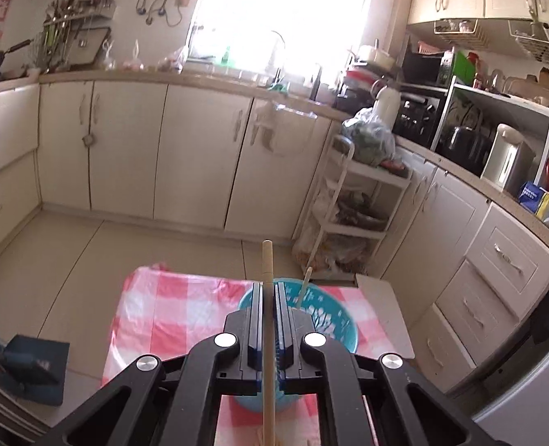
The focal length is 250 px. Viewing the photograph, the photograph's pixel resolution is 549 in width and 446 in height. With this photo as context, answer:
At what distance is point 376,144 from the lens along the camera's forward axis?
3.122 feet

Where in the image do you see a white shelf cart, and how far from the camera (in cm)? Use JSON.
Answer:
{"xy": [352, 206], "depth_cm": 121.3}

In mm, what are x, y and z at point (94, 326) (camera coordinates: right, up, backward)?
(-645, -376, -677)

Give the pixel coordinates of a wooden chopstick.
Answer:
(268, 341)

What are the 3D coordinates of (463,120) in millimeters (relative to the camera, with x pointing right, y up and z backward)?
(1152, 619, -1103)

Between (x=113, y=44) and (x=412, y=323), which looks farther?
(x=113, y=44)

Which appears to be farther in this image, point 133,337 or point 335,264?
point 335,264

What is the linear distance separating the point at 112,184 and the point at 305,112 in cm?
99.3

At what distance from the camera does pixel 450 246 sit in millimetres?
842

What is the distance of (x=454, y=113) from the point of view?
1073mm

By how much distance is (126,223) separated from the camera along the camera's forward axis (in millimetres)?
1191

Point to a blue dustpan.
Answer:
(33, 366)

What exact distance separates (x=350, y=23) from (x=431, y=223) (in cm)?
155.5

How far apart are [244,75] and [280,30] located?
1.444 feet

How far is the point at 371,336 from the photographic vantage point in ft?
1.54

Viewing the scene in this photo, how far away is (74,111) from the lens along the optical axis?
816mm

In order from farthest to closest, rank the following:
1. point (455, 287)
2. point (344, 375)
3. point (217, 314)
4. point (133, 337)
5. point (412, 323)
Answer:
1. point (412, 323)
2. point (455, 287)
3. point (217, 314)
4. point (133, 337)
5. point (344, 375)

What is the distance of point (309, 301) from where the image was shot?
32.3 cm

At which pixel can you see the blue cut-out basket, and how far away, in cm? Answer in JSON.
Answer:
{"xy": [331, 321], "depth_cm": 31.0}

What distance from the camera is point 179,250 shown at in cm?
117.6

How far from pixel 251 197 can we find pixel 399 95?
1041 millimetres
